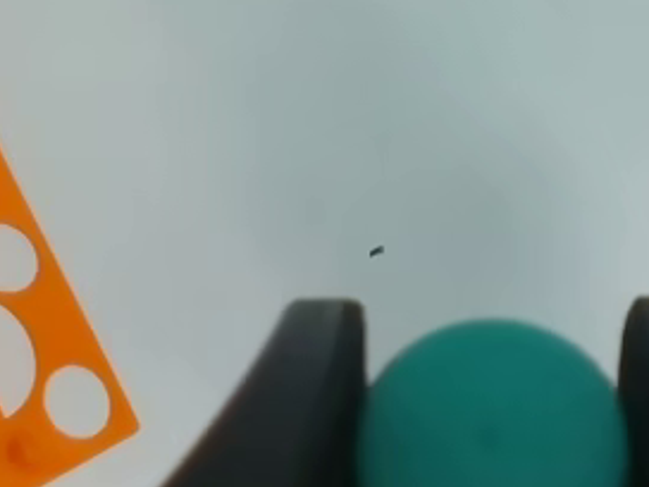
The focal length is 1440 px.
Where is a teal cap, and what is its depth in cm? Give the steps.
Location: (495, 464)
Opposite edges: (359, 467), (628, 467)
Size in the image = 628 - 359 = 269 px
Actual size ≈ 2.0 cm
Distance = focal length * actual size / size in the image = 1440 * 2.0 / 269 = 10.7 cm
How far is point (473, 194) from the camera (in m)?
0.54
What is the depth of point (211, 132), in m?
0.46
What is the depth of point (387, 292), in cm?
48.1
